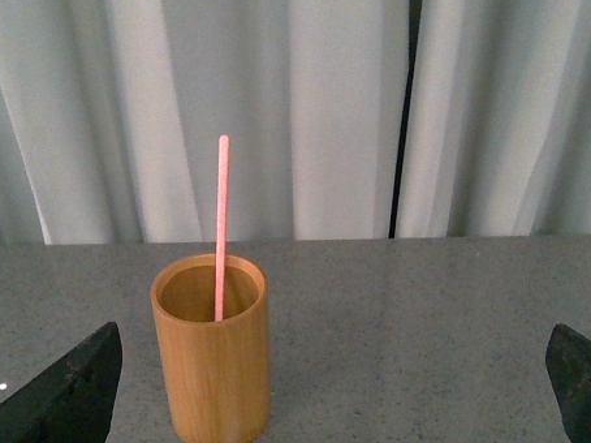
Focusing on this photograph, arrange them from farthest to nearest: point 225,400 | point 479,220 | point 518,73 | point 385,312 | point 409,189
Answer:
point 479,220 > point 409,189 > point 518,73 > point 385,312 > point 225,400

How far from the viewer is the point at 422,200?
25.34 inches

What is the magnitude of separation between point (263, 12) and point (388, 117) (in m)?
0.179

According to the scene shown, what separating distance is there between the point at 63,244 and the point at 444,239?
1.602 feet

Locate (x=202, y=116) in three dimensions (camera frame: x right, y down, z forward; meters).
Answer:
(-0.103, -0.116, 0.570)

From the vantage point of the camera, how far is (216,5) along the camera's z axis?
51.6 cm

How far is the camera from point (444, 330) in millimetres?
519

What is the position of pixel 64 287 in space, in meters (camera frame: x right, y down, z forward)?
(-0.261, 0.074, 0.577)

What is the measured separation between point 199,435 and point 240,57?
1.242ft

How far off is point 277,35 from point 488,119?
272 mm

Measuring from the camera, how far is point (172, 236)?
66.3 centimetres

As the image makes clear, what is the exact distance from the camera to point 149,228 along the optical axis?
665mm

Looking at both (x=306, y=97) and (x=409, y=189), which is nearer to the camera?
(x=306, y=97)

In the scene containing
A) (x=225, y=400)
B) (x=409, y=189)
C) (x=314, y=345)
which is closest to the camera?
(x=225, y=400)

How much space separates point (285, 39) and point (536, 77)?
0.903 ft

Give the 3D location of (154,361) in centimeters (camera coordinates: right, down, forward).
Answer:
(-13.1, 13.0, 47.7)

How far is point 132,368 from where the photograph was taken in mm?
471

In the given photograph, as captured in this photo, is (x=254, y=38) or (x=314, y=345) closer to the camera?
(x=314, y=345)

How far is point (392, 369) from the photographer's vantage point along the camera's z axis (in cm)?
47.3

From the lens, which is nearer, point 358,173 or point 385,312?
point 385,312

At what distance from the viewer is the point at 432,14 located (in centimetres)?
52.6

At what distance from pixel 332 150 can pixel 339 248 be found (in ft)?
0.411

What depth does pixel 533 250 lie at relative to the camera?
2.119 ft
